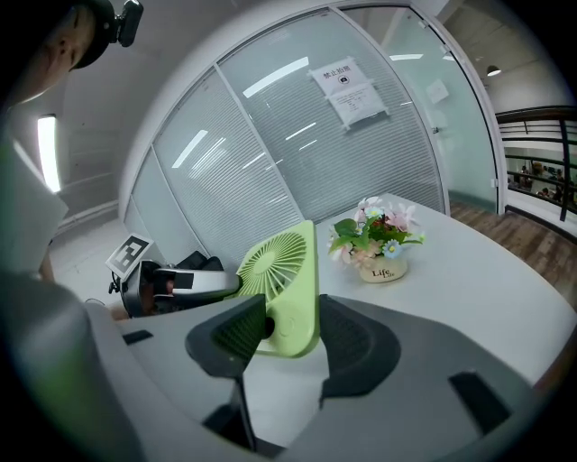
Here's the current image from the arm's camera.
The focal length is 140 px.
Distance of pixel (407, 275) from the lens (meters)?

That's 0.259m.

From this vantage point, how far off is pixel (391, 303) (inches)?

Roughly 9.0in from the viewpoint.

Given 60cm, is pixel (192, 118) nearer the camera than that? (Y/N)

N

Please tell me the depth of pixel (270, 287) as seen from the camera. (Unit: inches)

4.9in.

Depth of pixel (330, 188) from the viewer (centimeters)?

88.2cm, roughly.

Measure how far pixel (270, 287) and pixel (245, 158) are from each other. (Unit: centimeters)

The distance is about 101.7cm.

